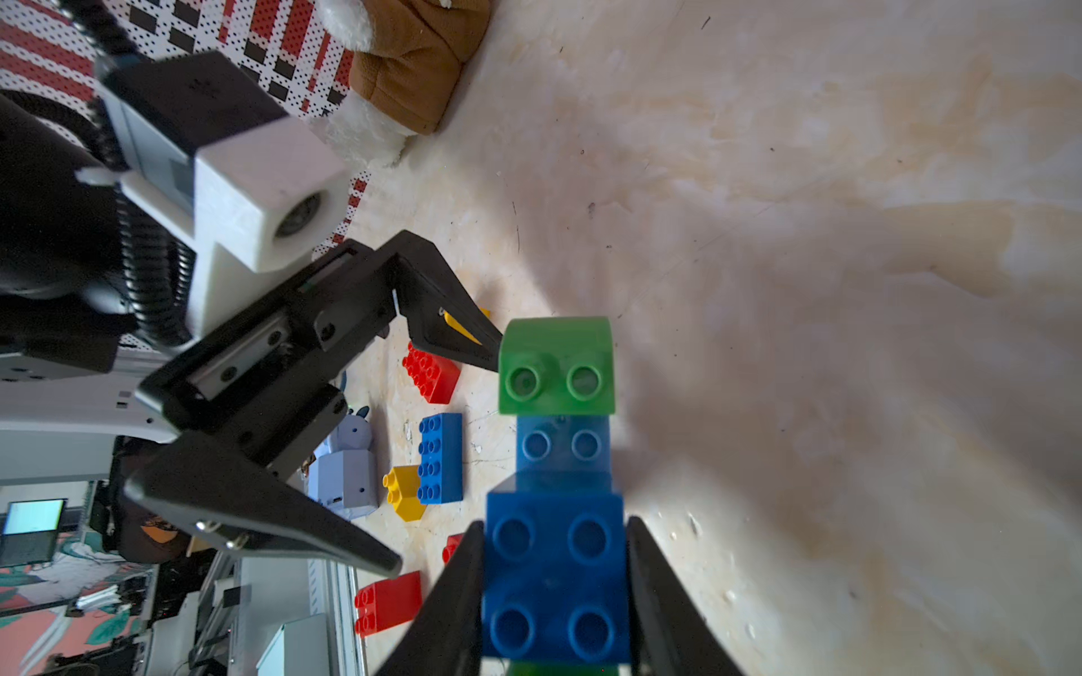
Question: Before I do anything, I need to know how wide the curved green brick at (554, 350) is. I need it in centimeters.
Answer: 3.2 cm.

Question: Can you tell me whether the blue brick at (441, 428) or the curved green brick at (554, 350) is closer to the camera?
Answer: The curved green brick.

